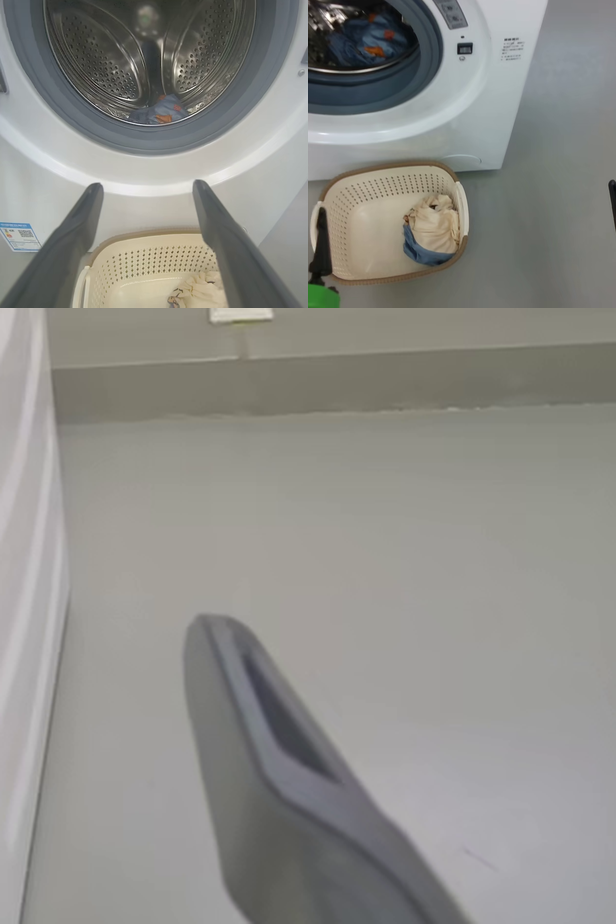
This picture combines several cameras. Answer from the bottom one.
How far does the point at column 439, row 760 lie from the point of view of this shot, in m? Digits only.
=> 0.738
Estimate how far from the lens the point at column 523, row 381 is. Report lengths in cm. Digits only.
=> 115.5
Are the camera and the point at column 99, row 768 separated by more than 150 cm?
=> No.
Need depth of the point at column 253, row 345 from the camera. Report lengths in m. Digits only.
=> 1.140
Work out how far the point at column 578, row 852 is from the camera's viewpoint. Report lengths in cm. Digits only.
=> 68.7
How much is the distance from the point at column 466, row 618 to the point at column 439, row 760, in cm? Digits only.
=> 16.9
